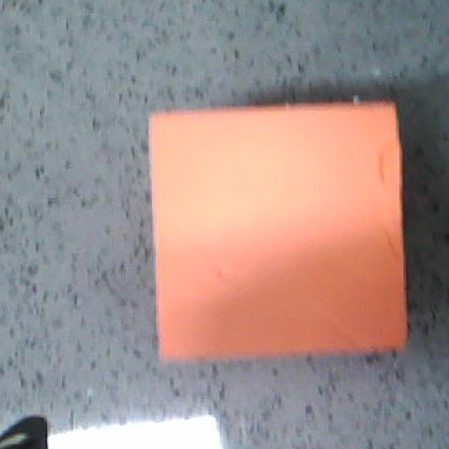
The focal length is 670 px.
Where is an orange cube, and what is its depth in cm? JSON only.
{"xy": [281, 261], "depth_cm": 16.3}
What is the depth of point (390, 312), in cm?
16.5
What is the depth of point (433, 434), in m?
0.22
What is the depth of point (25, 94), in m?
0.22
